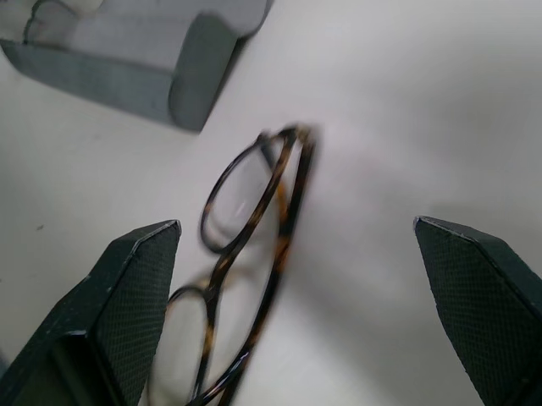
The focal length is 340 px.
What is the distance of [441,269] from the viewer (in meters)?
0.087

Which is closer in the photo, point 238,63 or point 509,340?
point 509,340

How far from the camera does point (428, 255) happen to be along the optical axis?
3.71 inches

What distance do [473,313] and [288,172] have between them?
0.089m

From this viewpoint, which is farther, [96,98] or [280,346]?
[96,98]

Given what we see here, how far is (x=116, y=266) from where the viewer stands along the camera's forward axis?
0.066m

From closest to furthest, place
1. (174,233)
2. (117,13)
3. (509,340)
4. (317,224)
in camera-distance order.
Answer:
(509,340), (174,233), (317,224), (117,13)

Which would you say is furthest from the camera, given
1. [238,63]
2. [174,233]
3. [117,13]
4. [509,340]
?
[117,13]

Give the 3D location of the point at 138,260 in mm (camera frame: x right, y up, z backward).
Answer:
(-27, -12, -71)

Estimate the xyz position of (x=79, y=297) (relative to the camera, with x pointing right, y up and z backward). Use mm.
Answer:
(-34, -17, -61)

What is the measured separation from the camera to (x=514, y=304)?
0.061 metres

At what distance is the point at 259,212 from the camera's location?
0.469ft

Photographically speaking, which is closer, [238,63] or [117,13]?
[238,63]

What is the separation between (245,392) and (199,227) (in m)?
0.071

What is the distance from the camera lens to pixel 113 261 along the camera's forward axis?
6.8cm

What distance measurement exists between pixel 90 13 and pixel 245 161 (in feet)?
0.656

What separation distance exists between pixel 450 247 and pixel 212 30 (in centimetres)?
14.9

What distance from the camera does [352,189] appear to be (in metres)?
0.132

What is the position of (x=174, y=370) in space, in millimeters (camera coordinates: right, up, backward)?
(-39, -70, -139)

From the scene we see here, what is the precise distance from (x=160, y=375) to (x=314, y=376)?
0.224 feet

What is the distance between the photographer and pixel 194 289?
146mm

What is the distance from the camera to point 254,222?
14.3 cm

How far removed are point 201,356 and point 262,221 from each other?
6.1 cm
